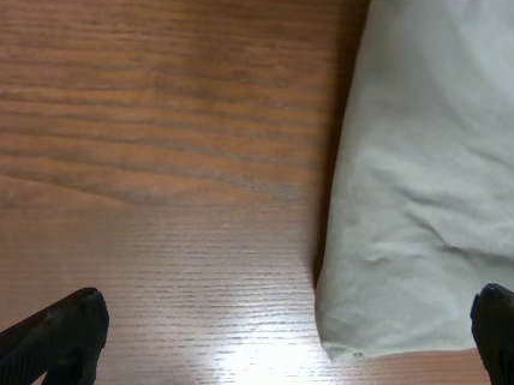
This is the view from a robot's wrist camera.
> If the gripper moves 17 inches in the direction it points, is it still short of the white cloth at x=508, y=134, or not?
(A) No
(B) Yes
(A) No
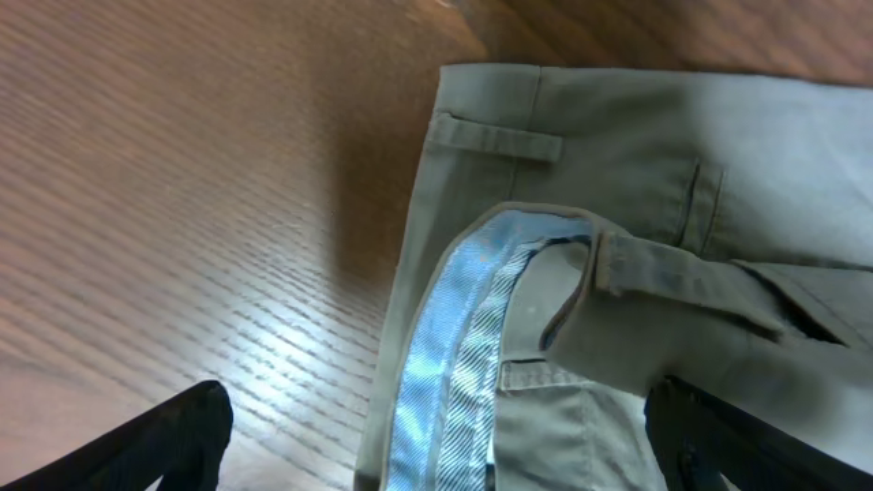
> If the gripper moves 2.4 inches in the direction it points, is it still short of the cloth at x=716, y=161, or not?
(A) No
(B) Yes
(B) Yes
